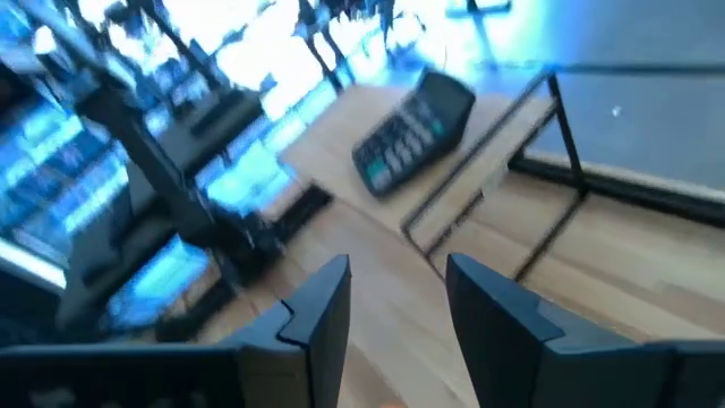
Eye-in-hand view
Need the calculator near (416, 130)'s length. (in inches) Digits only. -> 5.7
